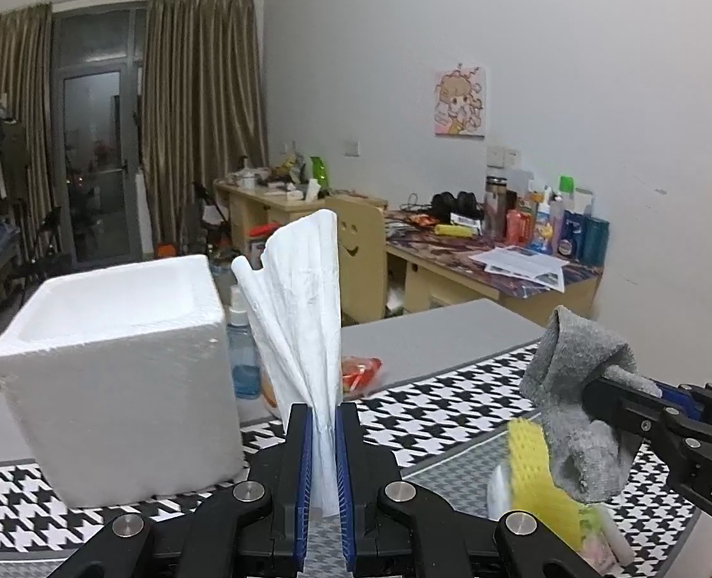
Q1. Estimate how far from the lens the point at x=172, y=176 is.
A1. Somewhere near 10.7 feet.

Q2. What's the z-distance of the point at x=503, y=215 from the camera?
A2. It's about 4.2 feet away.

Q3. The point at x=204, y=79 vs the point at x=173, y=563, which is nearer the lens?
A3. It's the point at x=173, y=563.

Q4. Does the point at x=537, y=145 appear closer to the camera than the point at x=206, y=234 in this picture? (yes/no)
A4. yes

Q5. Camera-to-point at x=523, y=113 range?
A5. 4.2 feet.

Q6. How far do you reckon the point at x=204, y=79 is from the point at x=537, y=145?
A6. 10.3 feet

